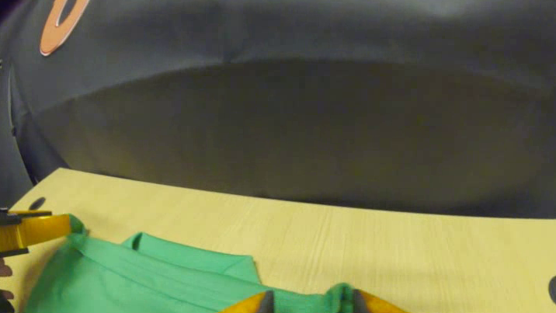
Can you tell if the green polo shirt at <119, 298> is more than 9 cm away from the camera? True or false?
true
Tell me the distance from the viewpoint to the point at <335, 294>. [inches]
5.8 in
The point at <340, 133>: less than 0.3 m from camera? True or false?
true
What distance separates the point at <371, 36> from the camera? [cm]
17.8 cm
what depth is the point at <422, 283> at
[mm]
154 mm
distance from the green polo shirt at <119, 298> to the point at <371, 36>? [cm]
33.5 cm
